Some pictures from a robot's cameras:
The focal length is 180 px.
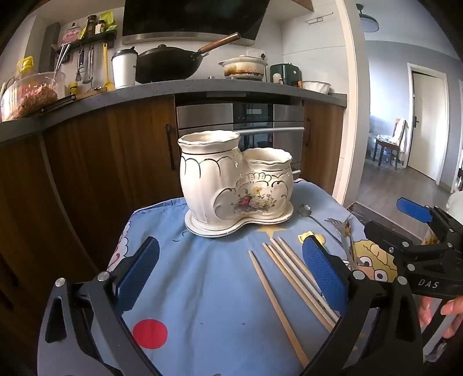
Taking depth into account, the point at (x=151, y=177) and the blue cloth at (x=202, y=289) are 0.453 m apart.
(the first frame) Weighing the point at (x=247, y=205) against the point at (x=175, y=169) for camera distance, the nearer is the point at (x=247, y=205).
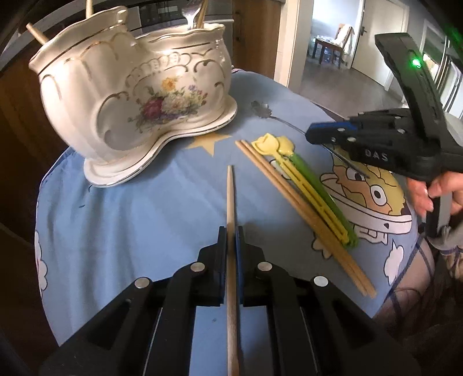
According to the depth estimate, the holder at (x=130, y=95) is 0.096 m from the camera.
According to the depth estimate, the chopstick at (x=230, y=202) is 0.144 m from the camera.
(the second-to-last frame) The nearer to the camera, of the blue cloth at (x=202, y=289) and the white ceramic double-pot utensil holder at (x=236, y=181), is the blue cloth.
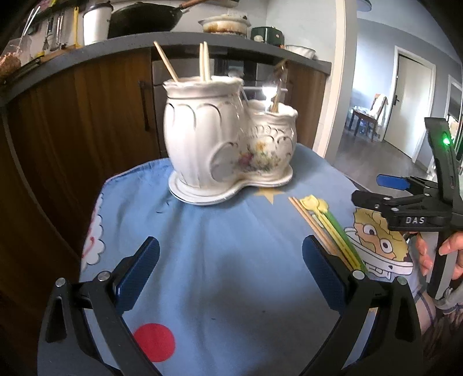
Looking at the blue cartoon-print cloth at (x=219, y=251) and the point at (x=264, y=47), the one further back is the point at (x=264, y=47).
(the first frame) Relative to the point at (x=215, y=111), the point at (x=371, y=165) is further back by 1.578 m.
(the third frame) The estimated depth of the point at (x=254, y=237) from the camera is 0.193 m.
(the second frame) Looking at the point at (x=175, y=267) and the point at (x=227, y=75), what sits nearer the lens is the point at (x=175, y=267).
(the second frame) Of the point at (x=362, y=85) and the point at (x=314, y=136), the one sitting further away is the point at (x=362, y=85).
